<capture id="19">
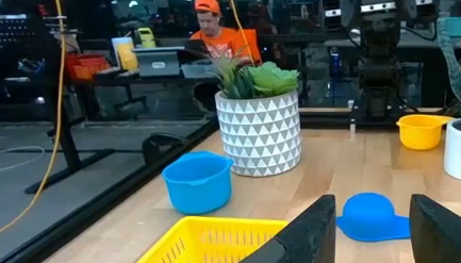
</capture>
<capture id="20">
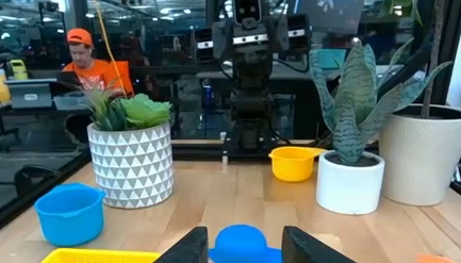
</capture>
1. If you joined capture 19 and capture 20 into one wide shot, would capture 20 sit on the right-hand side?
Yes.
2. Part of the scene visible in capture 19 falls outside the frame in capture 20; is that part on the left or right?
Left.
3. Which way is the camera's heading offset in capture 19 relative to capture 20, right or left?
Left.
